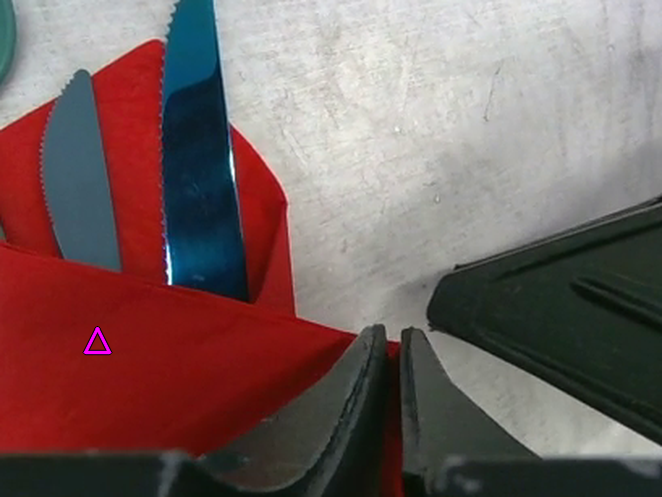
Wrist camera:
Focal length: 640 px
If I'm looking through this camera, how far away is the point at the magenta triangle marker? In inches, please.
5.5 inches.

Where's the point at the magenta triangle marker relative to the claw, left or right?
Left.

